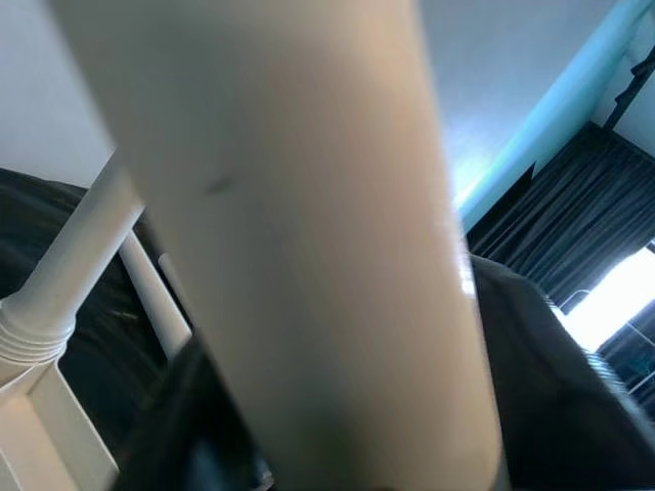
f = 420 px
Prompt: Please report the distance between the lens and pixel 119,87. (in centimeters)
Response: 6.1 cm

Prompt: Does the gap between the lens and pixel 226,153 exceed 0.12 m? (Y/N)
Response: N

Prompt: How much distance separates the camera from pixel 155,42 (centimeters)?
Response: 5.7 cm

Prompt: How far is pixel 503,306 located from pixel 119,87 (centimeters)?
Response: 6.7 cm

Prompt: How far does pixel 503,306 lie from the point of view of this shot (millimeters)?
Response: 64 mm

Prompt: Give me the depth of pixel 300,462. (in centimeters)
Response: 5.9 cm

